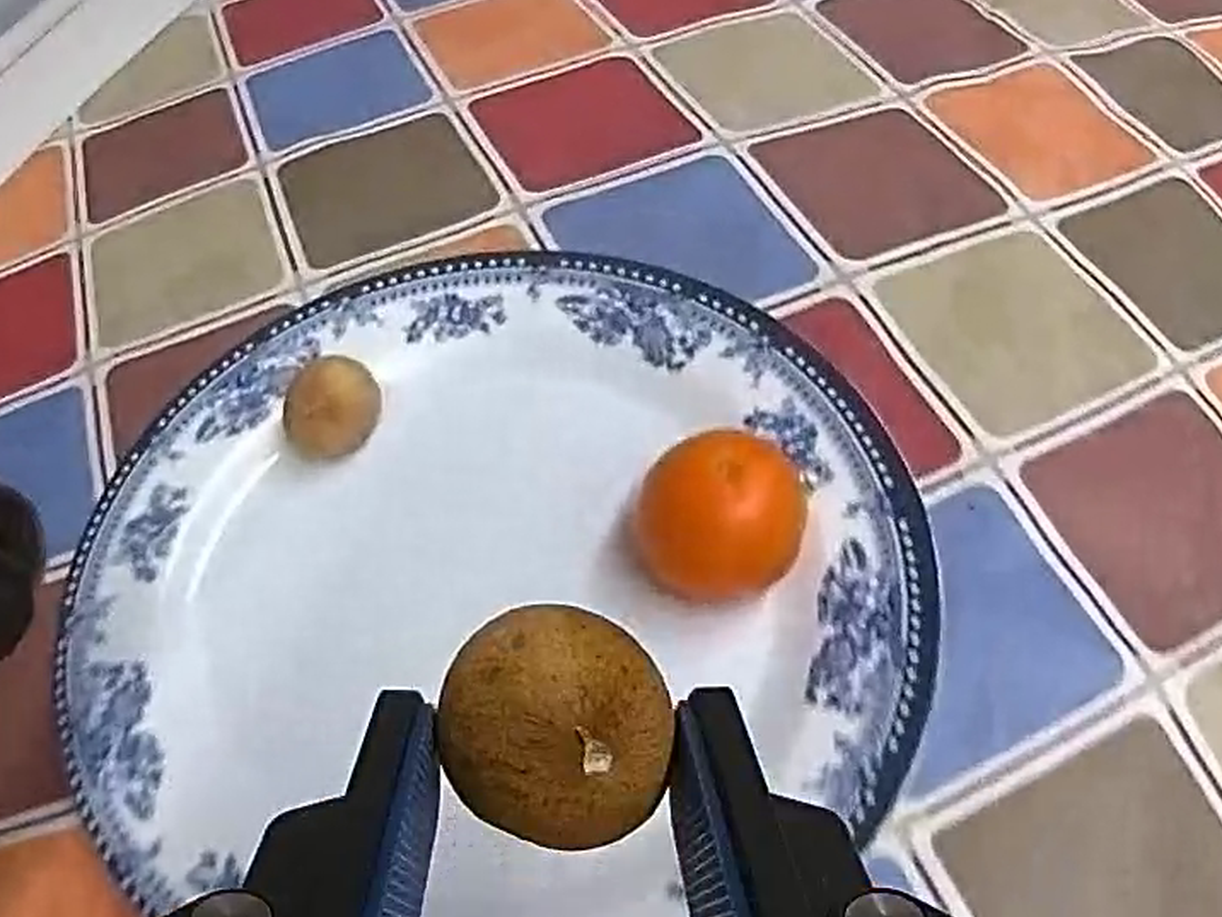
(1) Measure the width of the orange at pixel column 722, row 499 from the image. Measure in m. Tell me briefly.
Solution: I'd put it at 0.040m.
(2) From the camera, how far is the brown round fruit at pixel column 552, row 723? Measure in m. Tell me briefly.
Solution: About 0.108m.
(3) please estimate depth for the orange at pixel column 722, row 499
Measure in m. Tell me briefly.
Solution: Approximately 0.233m.
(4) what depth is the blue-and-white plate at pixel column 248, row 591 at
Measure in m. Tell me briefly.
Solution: Close to 0.266m.
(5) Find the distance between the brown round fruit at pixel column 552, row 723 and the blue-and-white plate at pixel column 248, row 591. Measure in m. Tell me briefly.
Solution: Roughly 0.177m.
